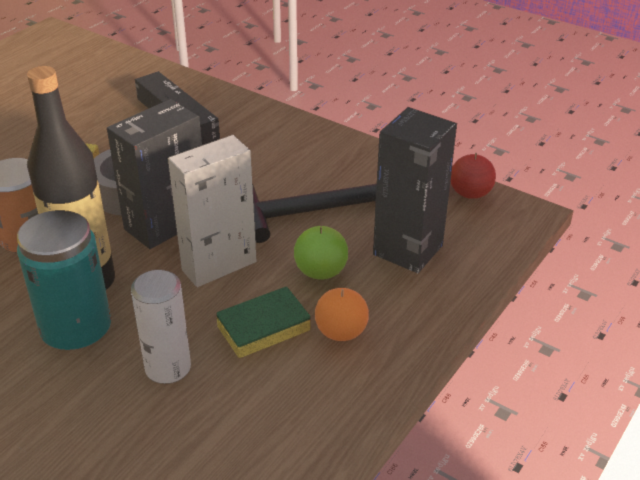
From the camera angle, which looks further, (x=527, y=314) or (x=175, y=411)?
(x=527, y=314)

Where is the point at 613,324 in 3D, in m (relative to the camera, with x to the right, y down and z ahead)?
(0.756, 0.218, 2.316)

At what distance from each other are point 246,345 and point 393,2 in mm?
2995

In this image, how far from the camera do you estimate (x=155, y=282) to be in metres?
0.97

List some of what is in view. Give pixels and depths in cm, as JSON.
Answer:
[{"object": "sponge", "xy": [263, 321], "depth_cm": 107.8}, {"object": "jar", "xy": [64, 279], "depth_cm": 99.9}]

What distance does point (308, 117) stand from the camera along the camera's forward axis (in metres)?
1.48

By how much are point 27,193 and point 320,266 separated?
1.274ft

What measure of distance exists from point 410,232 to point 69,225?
1.379 ft

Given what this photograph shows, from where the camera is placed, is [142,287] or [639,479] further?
[142,287]

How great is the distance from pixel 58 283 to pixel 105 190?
28.1 cm

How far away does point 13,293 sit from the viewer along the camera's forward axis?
1150 mm

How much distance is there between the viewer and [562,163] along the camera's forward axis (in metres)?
2.88

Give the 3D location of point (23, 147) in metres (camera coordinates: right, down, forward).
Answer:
(-0.465, -0.145, 1.410)

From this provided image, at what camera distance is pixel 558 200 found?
8.948ft

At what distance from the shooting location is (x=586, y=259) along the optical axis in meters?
2.52

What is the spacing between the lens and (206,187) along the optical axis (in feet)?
3.53

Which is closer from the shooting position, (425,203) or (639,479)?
(639,479)

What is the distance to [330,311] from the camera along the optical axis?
3.451 feet
